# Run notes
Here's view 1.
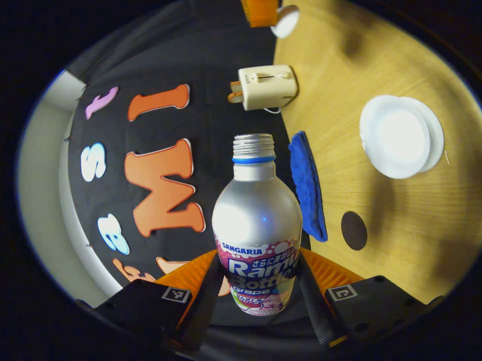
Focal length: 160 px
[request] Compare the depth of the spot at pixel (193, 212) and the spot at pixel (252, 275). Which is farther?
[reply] That would be the spot at pixel (193, 212).
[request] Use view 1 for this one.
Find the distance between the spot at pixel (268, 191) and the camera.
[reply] The spot at pixel (268, 191) sits about 3.7 in away.
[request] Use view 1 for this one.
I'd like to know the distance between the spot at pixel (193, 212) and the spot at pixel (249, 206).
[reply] Around 18.5 in, point to point.
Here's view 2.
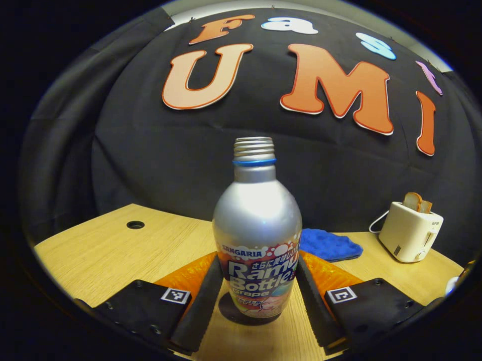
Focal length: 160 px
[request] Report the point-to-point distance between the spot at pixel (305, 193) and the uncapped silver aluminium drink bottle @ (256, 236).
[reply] roughly 15.1 in
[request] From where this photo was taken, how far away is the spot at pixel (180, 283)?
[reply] 3.3 in from the camera.
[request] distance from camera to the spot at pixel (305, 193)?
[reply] I'd say 16.9 in.
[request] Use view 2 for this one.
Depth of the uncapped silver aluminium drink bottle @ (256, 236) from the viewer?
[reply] Roughly 3.4 in.
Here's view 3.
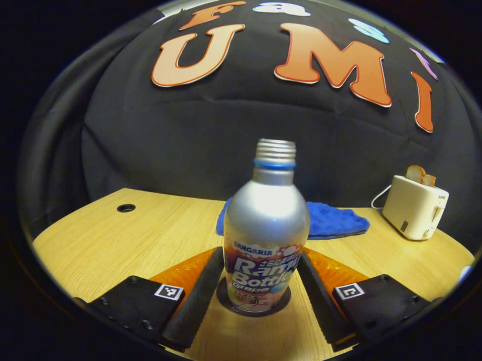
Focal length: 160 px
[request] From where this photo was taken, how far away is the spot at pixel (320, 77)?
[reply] The depth is 12.2 in.
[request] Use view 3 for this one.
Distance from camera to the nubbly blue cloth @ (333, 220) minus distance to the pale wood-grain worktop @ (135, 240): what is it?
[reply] It's 2.8 in deeper.
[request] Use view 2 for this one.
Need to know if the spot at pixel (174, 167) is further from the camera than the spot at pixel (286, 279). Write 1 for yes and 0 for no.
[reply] 1
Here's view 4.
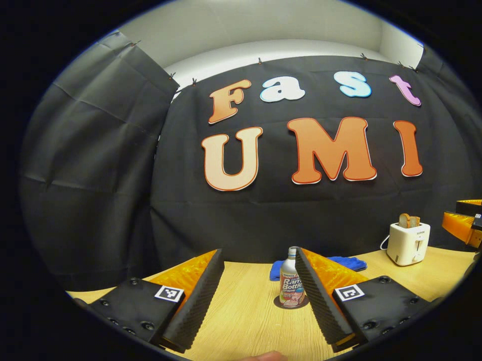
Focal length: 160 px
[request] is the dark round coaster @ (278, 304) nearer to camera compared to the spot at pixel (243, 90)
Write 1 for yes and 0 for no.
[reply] 1
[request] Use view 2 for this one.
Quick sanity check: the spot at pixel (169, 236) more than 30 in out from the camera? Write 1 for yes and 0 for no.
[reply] 0
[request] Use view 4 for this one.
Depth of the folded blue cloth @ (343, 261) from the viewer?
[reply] Somewhere near 17.7 in.
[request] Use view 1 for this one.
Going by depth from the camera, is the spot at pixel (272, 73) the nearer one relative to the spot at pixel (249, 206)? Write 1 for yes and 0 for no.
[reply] 0
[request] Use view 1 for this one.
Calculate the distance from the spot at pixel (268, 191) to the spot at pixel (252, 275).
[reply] My estimate is 2.6 in.
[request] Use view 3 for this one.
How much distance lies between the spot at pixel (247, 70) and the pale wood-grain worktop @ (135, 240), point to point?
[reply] That's roughly 20.1 in.
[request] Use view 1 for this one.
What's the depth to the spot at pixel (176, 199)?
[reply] Somewhere near 20.2 in.
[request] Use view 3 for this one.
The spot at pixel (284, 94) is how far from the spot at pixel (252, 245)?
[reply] I get 16.1 in.
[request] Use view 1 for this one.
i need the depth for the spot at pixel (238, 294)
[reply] Depth: 4.1 in.
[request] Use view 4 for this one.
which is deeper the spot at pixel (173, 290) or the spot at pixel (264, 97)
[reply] Farther: the spot at pixel (264, 97)
